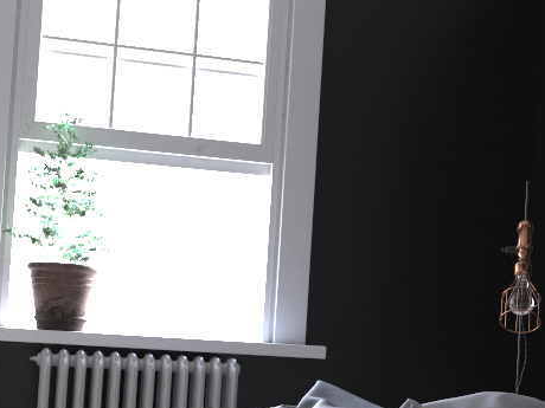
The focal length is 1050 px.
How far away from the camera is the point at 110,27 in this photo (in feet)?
18.8

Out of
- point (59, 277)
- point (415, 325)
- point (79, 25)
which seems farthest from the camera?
point (415, 325)

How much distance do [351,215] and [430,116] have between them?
0.77m

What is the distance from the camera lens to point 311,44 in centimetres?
593

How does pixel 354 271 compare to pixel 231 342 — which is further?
pixel 354 271

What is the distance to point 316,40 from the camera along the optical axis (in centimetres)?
594

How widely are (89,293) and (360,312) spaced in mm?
1573

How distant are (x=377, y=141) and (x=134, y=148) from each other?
1418 millimetres

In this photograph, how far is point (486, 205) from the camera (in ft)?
20.5

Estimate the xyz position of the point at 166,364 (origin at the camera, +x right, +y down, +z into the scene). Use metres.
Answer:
(-0.54, 0.82, 5.31)

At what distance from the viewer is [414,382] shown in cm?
601

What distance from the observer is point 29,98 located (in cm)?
556

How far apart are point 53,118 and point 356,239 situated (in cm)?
181

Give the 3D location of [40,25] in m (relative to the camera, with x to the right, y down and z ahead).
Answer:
(-1.22, -0.93, 5.62)

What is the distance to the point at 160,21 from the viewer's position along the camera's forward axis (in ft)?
19.0

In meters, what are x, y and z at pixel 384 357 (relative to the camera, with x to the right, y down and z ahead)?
(0.64, 0.88, 5.99)

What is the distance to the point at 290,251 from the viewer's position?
5778 mm

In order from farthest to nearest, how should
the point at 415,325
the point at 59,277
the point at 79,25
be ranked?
the point at 415,325
the point at 79,25
the point at 59,277

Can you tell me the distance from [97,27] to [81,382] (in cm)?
190

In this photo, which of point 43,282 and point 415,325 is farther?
point 415,325

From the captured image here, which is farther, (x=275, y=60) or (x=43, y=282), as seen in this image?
(x=275, y=60)

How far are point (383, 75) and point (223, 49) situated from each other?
96cm

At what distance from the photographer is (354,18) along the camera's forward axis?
6.16 meters
